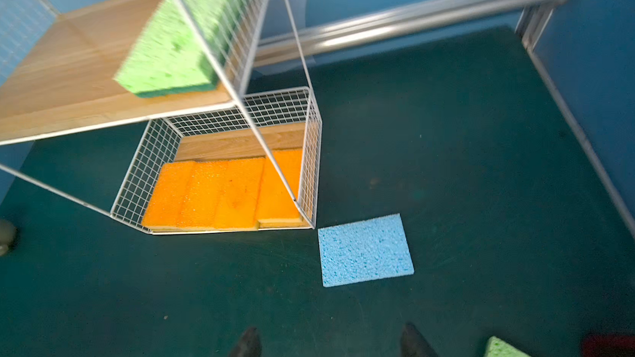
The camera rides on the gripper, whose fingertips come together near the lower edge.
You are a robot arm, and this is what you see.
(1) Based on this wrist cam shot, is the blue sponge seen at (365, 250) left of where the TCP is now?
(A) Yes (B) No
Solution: B
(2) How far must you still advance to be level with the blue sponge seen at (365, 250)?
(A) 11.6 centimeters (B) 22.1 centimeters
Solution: B
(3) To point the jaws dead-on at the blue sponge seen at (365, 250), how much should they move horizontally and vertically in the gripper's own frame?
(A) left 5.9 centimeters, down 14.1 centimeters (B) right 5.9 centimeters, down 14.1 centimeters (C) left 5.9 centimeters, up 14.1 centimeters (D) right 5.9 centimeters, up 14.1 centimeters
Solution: B
